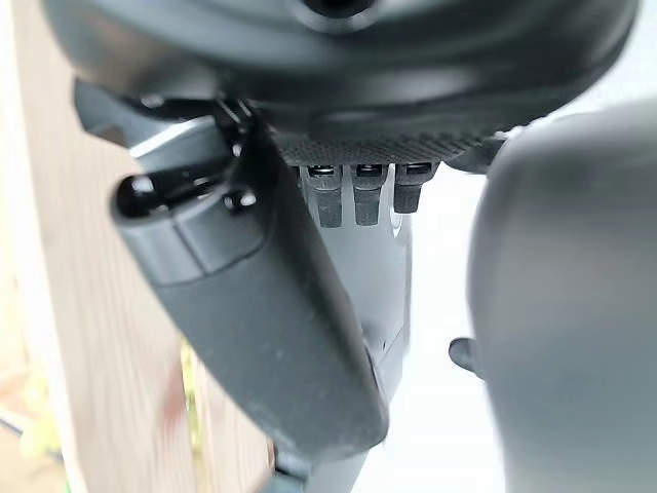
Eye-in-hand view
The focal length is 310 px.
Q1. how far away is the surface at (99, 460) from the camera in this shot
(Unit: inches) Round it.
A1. 7 in

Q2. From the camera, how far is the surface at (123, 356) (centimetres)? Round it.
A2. 19 cm

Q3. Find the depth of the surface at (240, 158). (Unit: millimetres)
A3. 61 mm

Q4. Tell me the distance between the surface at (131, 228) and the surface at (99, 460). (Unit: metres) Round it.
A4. 0.19 m

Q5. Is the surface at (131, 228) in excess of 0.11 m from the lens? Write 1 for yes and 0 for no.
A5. 0

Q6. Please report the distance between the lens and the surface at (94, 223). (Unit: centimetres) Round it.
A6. 17 cm

